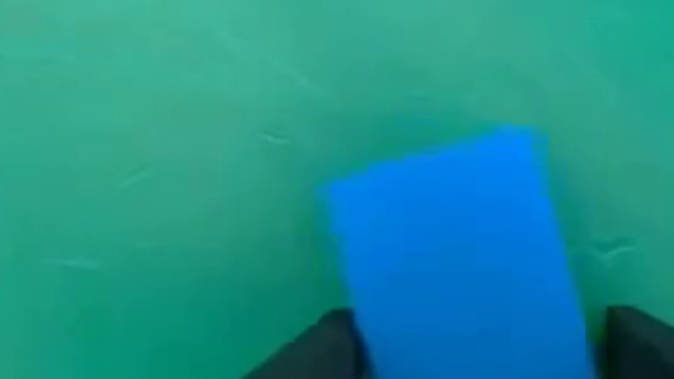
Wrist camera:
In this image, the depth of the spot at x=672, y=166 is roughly 5 inches.
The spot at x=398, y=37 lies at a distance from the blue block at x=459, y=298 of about 2 inches.
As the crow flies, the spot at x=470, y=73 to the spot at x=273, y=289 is 2 inches.
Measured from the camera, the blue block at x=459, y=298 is 4 inches away.
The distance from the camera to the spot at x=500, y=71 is 5 inches.
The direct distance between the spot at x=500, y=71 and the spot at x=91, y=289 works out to 3 inches.
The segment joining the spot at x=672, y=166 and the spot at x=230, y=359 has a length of 3 inches.
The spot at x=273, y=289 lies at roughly 5 inches from the camera.
